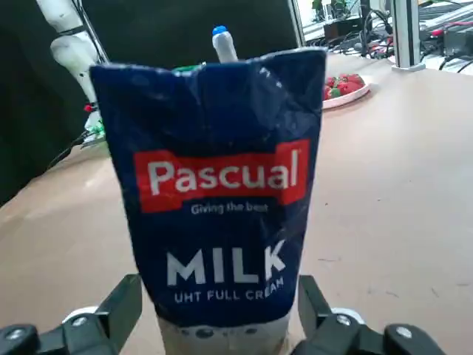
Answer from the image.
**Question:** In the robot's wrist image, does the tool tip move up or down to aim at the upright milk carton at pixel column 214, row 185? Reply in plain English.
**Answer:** I'd say up.

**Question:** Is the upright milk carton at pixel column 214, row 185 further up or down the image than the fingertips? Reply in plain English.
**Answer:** In the image, the upright milk carton at pixel column 214, row 185 appears further up.

